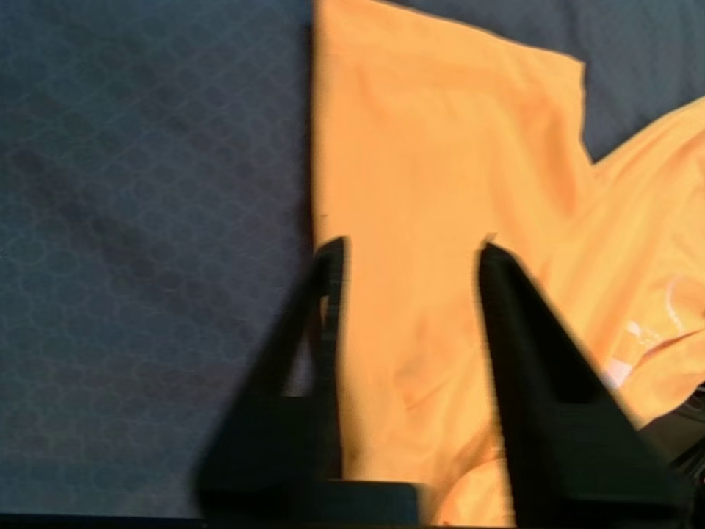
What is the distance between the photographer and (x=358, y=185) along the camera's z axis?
184mm

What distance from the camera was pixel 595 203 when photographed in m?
0.28

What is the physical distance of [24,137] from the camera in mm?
122

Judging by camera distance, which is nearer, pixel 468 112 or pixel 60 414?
pixel 60 414

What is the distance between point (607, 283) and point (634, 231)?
0.04 metres

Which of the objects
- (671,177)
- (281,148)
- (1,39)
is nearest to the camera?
(1,39)

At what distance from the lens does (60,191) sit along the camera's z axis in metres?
0.13

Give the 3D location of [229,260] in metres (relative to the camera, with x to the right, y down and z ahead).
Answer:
(-0.040, -0.001, 0.158)

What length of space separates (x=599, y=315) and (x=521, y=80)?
160 millimetres

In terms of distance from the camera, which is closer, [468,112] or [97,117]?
[97,117]

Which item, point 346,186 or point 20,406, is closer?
point 20,406

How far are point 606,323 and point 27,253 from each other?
0.30 m

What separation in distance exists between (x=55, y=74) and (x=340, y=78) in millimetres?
87

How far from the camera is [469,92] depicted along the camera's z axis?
0.669ft

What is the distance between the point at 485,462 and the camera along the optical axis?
0.24m

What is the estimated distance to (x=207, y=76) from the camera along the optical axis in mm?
145

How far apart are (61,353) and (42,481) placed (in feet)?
0.12

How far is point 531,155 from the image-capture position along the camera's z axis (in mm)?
232

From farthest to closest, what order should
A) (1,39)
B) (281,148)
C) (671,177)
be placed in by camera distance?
(671,177)
(281,148)
(1,39)

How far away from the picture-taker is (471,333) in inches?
8.99

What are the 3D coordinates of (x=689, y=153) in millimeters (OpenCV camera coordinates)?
(250, -82, 342)

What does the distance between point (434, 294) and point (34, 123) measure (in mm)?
153

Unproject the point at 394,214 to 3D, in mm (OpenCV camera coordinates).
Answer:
(17, -20, 192)
